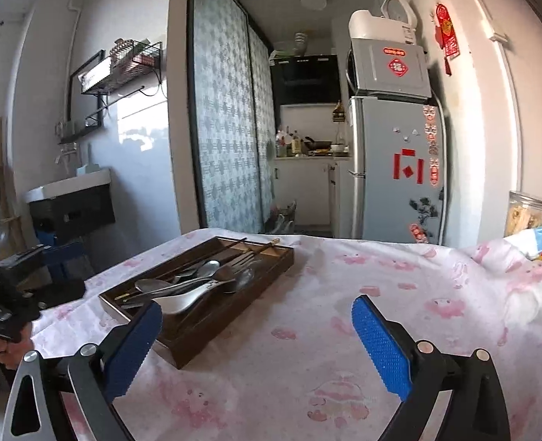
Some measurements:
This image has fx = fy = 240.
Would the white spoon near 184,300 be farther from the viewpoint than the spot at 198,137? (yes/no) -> No.
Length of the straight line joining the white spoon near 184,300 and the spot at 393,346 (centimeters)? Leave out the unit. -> 26.4
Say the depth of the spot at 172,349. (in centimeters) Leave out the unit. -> 18.3
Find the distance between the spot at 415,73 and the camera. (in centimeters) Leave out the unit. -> 67.6
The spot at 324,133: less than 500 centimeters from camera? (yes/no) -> Yes.
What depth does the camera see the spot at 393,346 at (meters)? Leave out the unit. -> 0.069
